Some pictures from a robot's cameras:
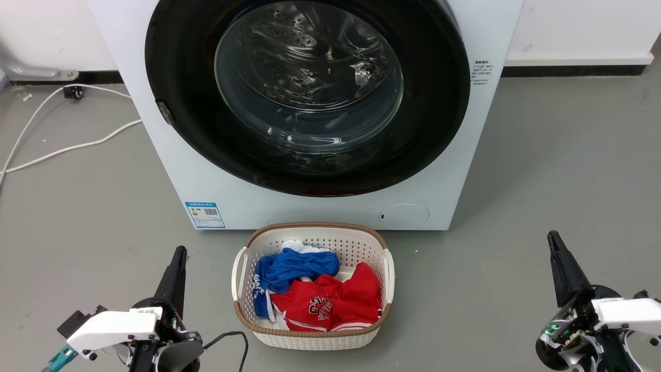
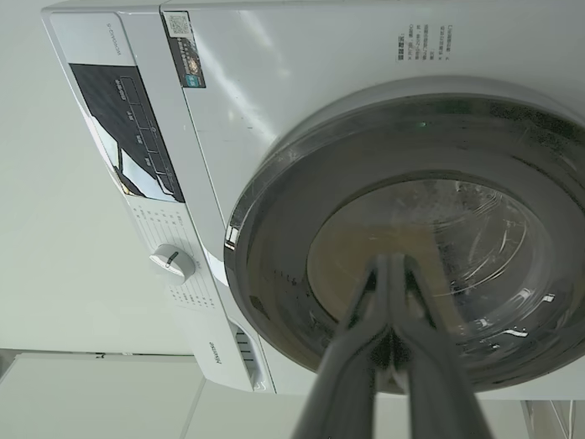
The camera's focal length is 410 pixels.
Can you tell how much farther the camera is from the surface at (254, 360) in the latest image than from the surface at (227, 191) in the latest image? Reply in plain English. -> Compared with the surface at (227, 191) in the latest image, the surface at (254, 360) in the latest image is farther from the lens by 19.5 cm.
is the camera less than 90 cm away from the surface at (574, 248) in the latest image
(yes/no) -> yes
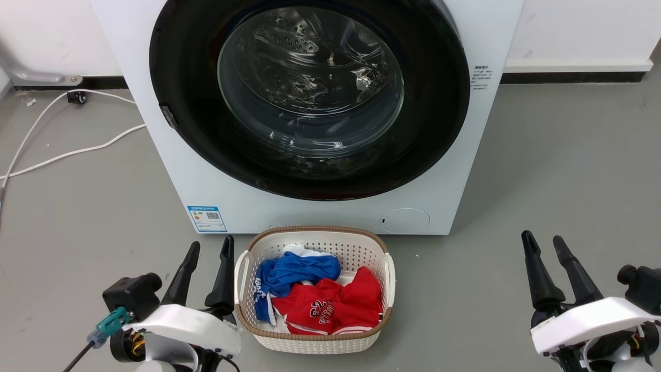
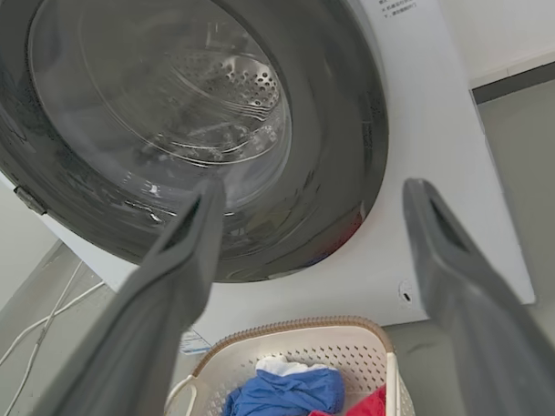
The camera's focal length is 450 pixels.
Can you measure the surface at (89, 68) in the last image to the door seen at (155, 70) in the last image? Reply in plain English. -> Taking depth into account, the surface at (89, 68) in the last image and the door seen at (155, 70) in the last image are 7.7 cm apart.
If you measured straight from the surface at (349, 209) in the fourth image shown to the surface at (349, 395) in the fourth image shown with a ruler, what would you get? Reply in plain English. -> The vector from the surface at (349, 209) in the fourth image shown to the surface at (349, 395) in the fourth image shown has a length of 30.4 cm.
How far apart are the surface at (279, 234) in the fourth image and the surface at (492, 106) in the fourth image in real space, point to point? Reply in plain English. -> The surface at (279, 234) in the fourth image and the surface at (492, 106) in the fourth image are 73.2 cm apart.
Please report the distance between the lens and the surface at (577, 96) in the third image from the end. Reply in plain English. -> In camera coordinates, the surface at (577, 96) in the third image from the end has a depth of 34.4 cm.
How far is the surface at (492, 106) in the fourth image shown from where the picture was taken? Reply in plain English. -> The z-distance from the camera to the surface at (492, 106) in the fourth image shown is 99.4 cm.
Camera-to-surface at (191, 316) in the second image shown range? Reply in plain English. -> The distance from the camera to the surface at (191, 316) in the second image shown is 66.4 cm.
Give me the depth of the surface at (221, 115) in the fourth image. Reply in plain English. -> The surface at (221, 115) in the fourth image appears at a camera distance of 52.9 cm.
